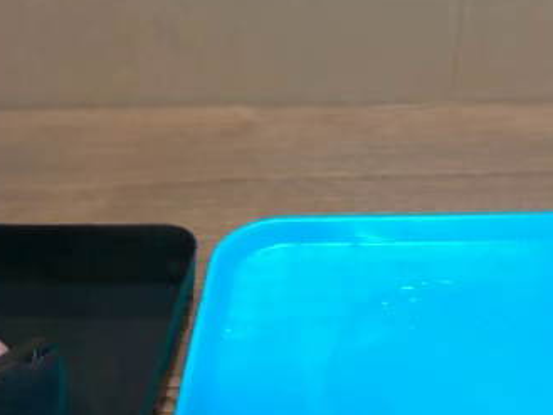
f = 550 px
Tell me the distance from the viewpoint to point [177, 212]. In cm, please. 44.0 cm
Need to know how much deeper point [542, 86] is than point [125, 387]. In cm, please. 28.7 cm
Does point [86, 0] or point [59, 183] sit farther from the camera? Point [86, 0]
What's the distance from my viewpoint to point [301, 76]? In cm, please. 59.6 cm
I'd like to know the distance between point [542, 86] and point [59, 183]. In cm, please. 50.9 cm
What distance separates point [347, 111] from the camera? In cm, please. 58.4 cm
Estimate the real-world distance between point [86, 0] and point [301, 76]. In cm, please. 23.3 cm
Estimate the true distance between point [347, 111] and point [177, 212]. In cm, please. 23.6 cm
